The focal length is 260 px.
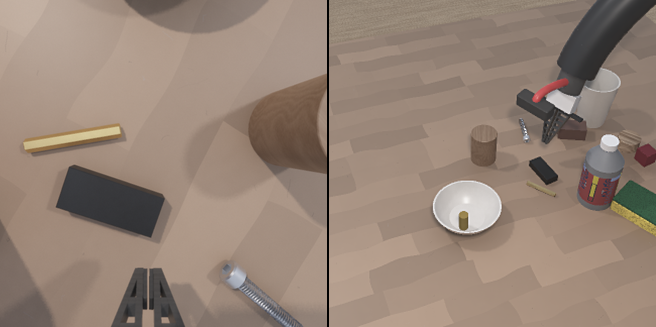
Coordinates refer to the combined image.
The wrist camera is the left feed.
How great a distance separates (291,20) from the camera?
17.6 cm

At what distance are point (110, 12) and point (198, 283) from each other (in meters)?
0.19

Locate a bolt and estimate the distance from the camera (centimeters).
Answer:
[254,293], 17.5 centimeters

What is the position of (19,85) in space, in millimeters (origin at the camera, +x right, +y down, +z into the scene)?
(-91, -49, 160)

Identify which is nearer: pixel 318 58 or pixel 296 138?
pixel 296 138

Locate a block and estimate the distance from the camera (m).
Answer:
(110, 200), 0.157 m

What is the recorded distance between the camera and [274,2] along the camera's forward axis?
0.569ft

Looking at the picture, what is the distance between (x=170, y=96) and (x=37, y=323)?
0.586 ft

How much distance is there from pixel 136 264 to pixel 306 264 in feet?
0.40

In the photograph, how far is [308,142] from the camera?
0.396ft

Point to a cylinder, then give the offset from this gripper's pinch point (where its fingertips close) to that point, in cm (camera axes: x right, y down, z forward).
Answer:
(316,124), offset (7.1, -7.0, -1.2)

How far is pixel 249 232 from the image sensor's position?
18.5 centimetres

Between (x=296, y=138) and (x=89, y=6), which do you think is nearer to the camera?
(x=296, y=138)

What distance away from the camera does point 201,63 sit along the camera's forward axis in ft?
0.56

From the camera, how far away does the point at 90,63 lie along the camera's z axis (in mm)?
164

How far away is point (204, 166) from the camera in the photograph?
0.18m

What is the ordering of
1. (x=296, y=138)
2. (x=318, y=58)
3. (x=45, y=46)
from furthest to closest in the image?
(x=318, y=58), (x=45, y=46), (x=296, y=138)

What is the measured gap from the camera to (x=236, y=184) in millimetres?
181

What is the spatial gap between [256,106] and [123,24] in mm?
100

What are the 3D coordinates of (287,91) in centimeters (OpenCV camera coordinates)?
(6.8, -3.9, 14.7)
